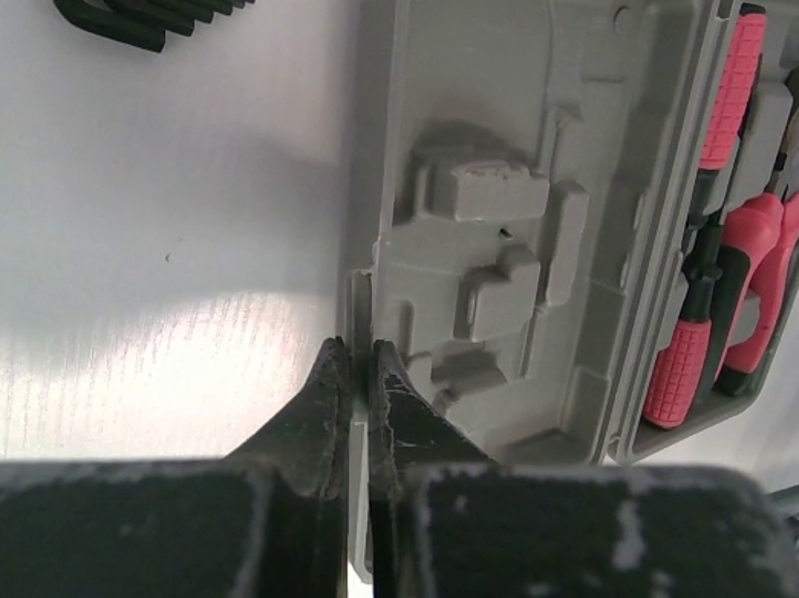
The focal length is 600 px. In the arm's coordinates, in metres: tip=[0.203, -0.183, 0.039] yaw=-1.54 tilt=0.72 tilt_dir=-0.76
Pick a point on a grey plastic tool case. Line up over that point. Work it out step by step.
Grey plastic tool case: pixel (544, 52)
Spot straight below the gripper: (305, 311)
Gap right in the image ≈ 0.082 m
Gap up in the image ≈ 0.070 m
Image right, in the arm's axes = (cos(yaw), sin(yaw)) = (cos(-1.54), sin(-1.54)) = (0.031, -1.000)
Image up, in the arm's axes = (-sin(yaw), cos(yaw)) = (1.000, 0.031)
Move = gap right × image right + gap up × image up = 0.082 × (0.031, -1.000) + 0.070 × (1.000, 0.031) = (0.073, -0.080) m
Target = tip + move = (0.203, -0.183) + (0.073, -0.080) = (0.276, -0.263) m
Length of the move = √(0.073² + (-0.080)²) = 0.108 m
Lined up to begin with (within 0.02 m)? 0.108 ≥ 0.02, so no
